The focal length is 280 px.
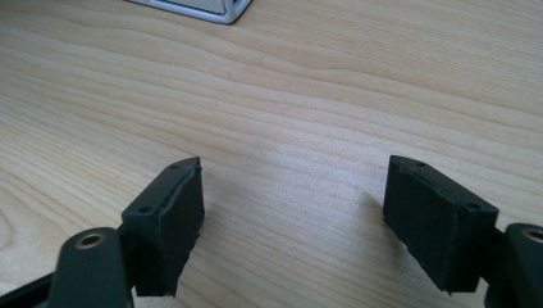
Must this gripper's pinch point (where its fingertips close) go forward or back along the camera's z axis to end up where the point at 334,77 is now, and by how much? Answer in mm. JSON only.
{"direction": "forward", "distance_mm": 28}

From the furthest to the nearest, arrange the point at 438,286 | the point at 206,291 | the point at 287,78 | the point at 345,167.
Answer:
the point at 287,78, the point at 345,167, the point at 206,291, the point at 438,286

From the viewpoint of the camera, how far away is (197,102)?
0.133m

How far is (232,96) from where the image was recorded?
0.135 m

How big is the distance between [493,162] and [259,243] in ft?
0.338

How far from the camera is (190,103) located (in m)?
0.132

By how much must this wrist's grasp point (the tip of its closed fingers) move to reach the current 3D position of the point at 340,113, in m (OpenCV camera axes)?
(0.023, -0.025, 0.017)

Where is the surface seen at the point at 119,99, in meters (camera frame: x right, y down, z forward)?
(-0.073, -0.026, 0.134)

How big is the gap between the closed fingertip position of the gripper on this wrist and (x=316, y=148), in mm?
16

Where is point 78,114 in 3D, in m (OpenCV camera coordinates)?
(-0.090, -0.018, 0.129)

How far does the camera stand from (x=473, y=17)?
16.5 cm

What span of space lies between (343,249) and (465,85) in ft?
0.347

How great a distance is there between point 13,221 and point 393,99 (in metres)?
0.166

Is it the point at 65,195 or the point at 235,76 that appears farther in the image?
the point at 235,76

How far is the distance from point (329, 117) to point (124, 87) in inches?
3.98

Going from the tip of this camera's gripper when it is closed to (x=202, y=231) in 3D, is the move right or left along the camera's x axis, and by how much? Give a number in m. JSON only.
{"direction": "left", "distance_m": 0.034}

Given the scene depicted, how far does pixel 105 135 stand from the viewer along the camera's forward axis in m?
0.123

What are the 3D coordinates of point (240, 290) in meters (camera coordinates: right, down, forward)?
(-0.010, 0.045, 0.092)

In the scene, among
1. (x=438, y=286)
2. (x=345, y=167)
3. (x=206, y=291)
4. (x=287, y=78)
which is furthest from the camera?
(x=287, y=78)

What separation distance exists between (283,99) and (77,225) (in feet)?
0.325

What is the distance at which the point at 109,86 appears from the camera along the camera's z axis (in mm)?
138

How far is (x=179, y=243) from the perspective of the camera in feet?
0.231

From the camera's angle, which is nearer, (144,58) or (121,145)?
(121,145)

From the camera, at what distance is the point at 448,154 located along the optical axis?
118 millimetres

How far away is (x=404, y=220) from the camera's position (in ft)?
0.260

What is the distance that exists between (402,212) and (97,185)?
0.367 ft
